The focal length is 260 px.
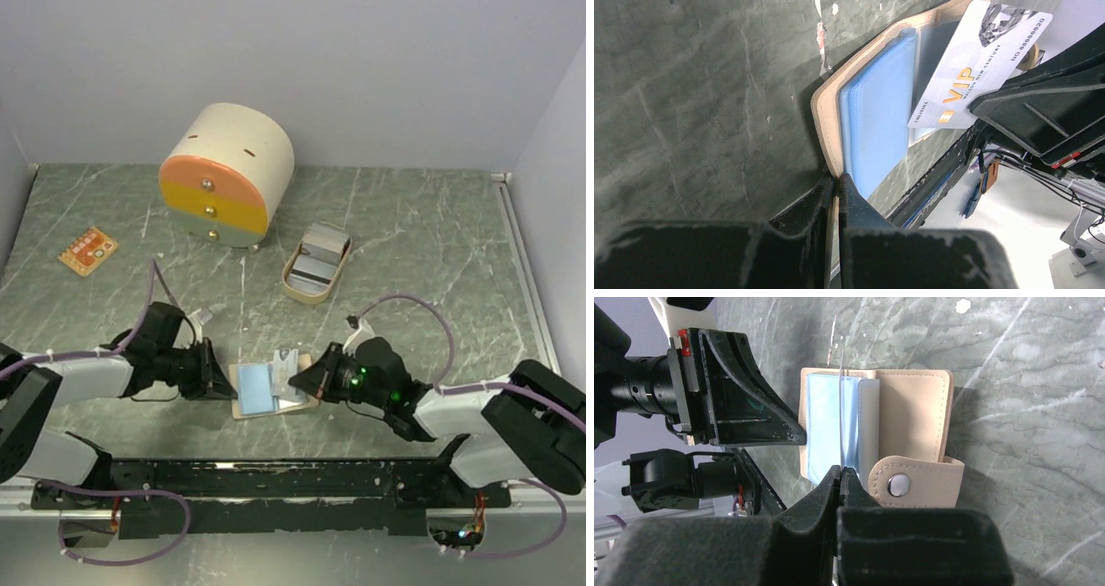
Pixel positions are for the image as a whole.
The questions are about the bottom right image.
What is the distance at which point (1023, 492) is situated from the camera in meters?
0.111

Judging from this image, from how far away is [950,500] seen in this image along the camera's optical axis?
124mm

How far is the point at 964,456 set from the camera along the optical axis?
0.132 m

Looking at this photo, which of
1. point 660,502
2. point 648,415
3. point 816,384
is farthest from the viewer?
point 660,502

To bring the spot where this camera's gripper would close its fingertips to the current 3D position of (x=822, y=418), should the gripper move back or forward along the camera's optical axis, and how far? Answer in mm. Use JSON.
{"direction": "forward", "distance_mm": 59}

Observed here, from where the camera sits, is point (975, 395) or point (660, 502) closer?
point (975, 395)

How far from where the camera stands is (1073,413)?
0.096 m

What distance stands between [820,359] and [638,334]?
530mm

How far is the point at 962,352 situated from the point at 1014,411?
0.127 ft

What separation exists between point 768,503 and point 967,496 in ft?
0.991

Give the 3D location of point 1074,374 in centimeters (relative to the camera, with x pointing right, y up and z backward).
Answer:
(8.1, 2.4, -9.5)

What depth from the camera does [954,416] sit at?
0.135 meters

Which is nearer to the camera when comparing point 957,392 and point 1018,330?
point 1018,330

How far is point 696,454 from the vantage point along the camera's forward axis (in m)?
0.434

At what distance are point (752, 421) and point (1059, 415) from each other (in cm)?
21.8

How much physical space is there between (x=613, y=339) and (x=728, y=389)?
9.9 cm

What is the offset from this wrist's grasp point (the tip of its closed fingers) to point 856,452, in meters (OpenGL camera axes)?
(0.007, 0.011, -0.013)

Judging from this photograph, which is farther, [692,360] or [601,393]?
[601,393]

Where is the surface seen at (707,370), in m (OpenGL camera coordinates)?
(-0.122, 0.058, -0.217)

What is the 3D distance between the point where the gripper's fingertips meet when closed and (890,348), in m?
0.085

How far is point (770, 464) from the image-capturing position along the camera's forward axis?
1.174ft

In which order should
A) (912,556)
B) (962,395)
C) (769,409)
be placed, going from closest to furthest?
(912,556) → (962,395) → (769,409)

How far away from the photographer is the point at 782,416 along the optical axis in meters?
0.235

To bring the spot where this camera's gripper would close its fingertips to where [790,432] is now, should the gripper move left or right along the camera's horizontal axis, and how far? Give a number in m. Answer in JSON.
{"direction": "left", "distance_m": 0.053}

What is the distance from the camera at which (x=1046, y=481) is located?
104 millimetres

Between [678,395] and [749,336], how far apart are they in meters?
0.223

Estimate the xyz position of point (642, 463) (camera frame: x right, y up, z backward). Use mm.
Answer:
(-301, -33, -367)
